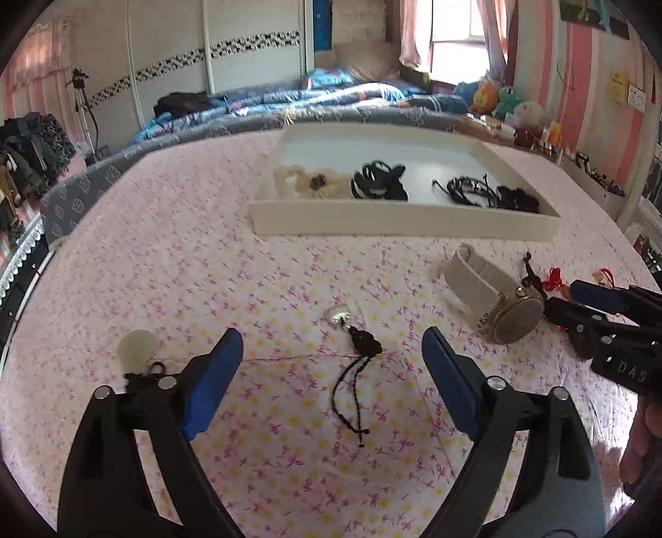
The depth of pixel x=275, y=299 is 0.169 m.
From the viewpoint of this photo, pixel x=457, y=279 is 0.154 m away.
Between pixel x=137, y=178 and pixel x=360, y=419, the one closer to the camera is pixel x=360, y=419.
Looking through the camera, pixel x=237, y=64 is about 1.868 m away.
In terms of distance to the camera, between pixel x=323, y=117 and pixel x=334, y=449 the larger belongs to pixel x=323, y=117.
